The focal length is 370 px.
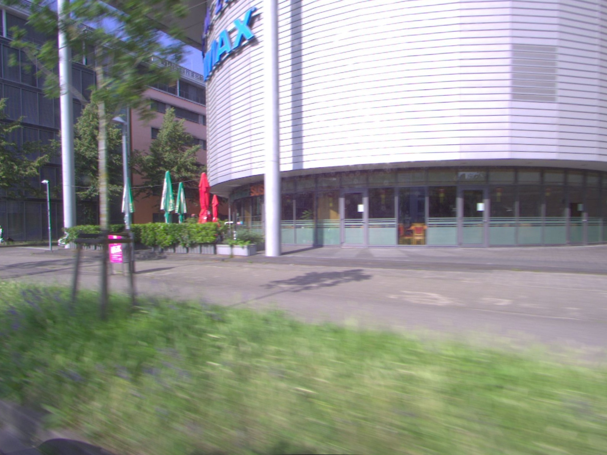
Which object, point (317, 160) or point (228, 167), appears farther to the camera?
point (228, 167)

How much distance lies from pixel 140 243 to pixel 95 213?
21.9 meters

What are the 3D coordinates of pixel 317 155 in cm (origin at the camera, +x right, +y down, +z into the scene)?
(58, -289, 1558)

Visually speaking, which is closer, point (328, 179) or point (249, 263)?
point (249, 263)

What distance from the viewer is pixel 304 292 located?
781 centimetres

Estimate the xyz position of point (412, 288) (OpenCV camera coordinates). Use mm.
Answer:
(2333, 1258, 7884)

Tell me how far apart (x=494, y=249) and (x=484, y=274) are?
247 inches

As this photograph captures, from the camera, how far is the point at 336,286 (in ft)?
27.3

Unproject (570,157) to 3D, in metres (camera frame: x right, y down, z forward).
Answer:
(10.13, -2.57, 13.83)

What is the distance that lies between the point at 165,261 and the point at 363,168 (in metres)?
8.94

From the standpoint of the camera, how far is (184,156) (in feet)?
145

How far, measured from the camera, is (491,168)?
15.2 metres

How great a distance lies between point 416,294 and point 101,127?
19.4 ft

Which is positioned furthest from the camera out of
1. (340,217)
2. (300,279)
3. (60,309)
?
(340,217)

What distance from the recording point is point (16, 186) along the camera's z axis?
32.5m

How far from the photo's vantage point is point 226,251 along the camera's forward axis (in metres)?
15.5

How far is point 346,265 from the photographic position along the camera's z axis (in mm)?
11806

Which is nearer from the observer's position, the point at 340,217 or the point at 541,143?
the point at 541,143

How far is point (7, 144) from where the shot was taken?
30.8m

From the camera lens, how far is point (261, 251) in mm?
16442

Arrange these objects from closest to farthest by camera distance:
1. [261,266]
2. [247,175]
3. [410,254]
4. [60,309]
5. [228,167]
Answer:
[60,309]
[261,266]
[410,254]
[247,175]
[228,167]

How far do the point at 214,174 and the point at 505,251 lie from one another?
50.9ft

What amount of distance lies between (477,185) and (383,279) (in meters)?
8.48
